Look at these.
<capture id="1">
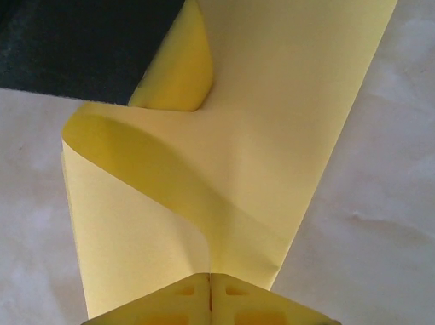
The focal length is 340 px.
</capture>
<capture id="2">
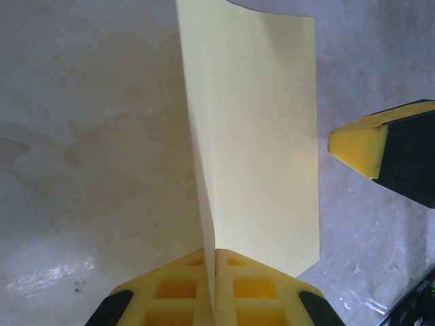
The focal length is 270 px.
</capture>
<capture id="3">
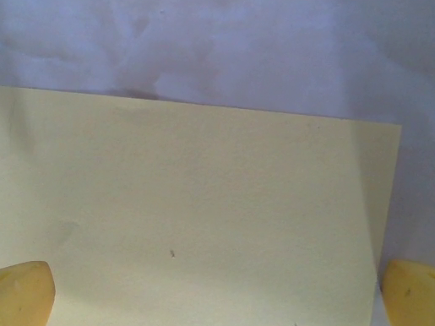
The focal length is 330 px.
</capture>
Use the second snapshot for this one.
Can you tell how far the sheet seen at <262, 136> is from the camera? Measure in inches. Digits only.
6.8
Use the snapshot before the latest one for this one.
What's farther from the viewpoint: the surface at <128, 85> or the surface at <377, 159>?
surface at <377, 159>
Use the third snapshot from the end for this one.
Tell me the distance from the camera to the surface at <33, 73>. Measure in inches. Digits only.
2.9
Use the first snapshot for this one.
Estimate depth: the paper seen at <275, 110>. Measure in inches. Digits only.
4.6
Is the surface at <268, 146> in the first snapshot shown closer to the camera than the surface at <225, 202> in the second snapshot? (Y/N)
Y
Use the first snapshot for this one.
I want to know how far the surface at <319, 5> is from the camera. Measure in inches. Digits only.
4.7
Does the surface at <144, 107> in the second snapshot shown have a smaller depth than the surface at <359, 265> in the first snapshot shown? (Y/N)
N
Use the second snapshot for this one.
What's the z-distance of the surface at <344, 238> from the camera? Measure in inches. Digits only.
10.1
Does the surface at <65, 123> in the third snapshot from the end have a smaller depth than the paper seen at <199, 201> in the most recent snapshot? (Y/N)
N
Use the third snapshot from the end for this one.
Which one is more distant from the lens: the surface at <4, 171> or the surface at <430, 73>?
surface at <4, 171>
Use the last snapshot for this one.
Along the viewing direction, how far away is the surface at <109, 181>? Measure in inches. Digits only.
3.9
